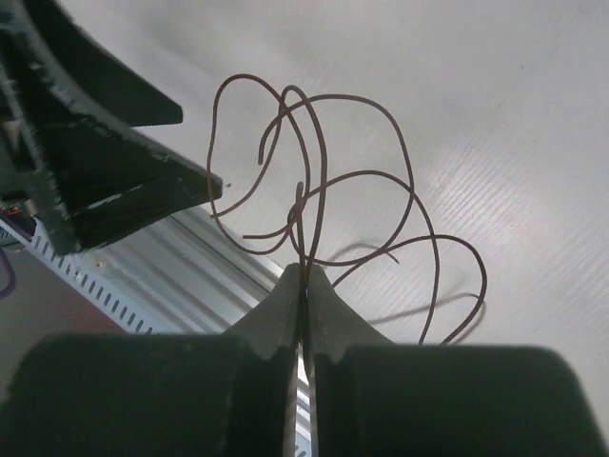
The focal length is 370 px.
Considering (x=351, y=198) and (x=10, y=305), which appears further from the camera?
(x=10, y=305)

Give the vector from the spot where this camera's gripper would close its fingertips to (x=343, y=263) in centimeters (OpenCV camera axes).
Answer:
(3.3, 0.7, 16.1)

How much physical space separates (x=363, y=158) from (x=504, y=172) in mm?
101

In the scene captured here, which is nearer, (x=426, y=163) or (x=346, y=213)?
(x=426, y=163)

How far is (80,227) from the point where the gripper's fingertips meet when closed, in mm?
110

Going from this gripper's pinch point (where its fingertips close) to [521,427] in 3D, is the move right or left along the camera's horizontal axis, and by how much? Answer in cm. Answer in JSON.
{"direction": "right", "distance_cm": 1.9}

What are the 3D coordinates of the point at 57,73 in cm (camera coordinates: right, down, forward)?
(-9.2, -5.9, 13.6)

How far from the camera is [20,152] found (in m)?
0.156

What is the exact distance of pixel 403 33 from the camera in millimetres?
262

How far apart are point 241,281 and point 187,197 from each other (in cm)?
15.2

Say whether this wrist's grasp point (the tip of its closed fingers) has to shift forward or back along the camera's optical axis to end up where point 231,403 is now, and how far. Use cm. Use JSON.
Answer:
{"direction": "back", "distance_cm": 11.4}

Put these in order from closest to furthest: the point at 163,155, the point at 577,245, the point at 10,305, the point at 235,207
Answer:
the point at 163,155, the point at 577,245, the point at 235,207, the point at 10,305

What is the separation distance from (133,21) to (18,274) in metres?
0.306

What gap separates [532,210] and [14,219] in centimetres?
49.9

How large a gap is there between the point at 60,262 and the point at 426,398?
452mm

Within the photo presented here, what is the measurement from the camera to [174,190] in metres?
0.196

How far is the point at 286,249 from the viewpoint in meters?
0.321

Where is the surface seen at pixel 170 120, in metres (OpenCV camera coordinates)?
(-0.099, -0.083, 0.272)

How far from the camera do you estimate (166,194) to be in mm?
194

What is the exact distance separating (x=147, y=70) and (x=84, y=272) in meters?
0.214

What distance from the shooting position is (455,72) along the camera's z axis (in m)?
0.259

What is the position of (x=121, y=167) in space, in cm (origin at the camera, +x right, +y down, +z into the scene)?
(-8.6, -3.1, 17.3)

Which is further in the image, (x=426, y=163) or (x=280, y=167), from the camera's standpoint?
(x=280, y=167)

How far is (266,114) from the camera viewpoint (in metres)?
0.300

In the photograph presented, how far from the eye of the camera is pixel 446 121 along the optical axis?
10.51 inches

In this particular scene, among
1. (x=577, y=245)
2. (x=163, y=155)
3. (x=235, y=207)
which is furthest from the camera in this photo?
(x=235, y=207)

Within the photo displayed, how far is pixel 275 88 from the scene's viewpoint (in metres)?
0.294
